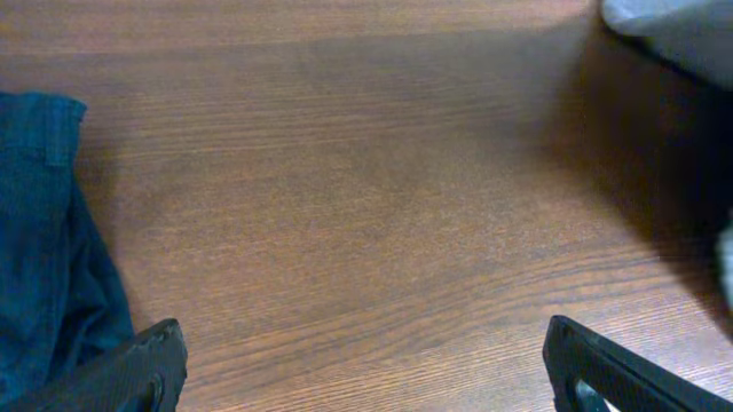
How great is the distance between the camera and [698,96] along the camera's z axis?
0.382 m

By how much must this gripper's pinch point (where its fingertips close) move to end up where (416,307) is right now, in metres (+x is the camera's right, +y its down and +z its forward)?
(0.036, 0.039, 0.173)

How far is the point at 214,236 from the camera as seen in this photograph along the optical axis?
0.869 ft

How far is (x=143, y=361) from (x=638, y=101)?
17.81 inches

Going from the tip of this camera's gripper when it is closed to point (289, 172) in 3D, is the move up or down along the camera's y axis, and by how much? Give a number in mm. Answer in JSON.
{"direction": "up", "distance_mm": 61}

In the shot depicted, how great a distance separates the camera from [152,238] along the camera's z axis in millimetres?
258

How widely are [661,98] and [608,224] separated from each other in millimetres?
167

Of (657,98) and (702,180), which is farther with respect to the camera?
(657,98)

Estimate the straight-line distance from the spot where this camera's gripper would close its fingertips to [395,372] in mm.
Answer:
176

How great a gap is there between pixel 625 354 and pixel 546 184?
27.3 centimetres

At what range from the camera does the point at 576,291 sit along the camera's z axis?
0.289 metres

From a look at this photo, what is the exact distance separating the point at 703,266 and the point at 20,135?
51.9 cm

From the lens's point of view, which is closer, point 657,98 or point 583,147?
point 583,147

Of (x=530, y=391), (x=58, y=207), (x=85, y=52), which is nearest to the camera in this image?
(x=58, y=207)

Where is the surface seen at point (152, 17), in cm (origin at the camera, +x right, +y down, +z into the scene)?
(-18.6, -16.5, 32.0)

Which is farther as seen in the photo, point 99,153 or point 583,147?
point 583,147

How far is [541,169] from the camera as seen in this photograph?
32.4cm

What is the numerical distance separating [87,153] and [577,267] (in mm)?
387

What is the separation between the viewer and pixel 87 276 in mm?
233

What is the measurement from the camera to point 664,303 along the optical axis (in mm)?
296

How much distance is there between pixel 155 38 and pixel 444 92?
0.255 m

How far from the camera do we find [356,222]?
0.930ft

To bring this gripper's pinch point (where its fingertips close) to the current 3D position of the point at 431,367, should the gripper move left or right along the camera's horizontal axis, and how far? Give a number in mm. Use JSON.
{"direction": "right", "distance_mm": 45}

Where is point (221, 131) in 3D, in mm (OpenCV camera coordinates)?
(-115, -60, 293)

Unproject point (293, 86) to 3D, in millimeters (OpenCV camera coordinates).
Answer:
(-63, -103, 317)

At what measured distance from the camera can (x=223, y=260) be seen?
26.0 cm

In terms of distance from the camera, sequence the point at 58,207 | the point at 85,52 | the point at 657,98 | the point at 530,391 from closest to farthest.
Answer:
1. the point at 58,207
2. the point at 530,391
3. the point at 85,52
4. the point at 657,98
